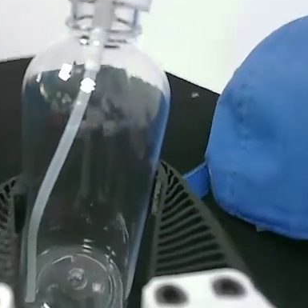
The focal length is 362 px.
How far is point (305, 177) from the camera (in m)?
0.19
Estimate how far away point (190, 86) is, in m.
0.41
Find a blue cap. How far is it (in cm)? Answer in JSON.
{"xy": [294, 132], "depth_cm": 18.9}
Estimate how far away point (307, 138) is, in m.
0.19
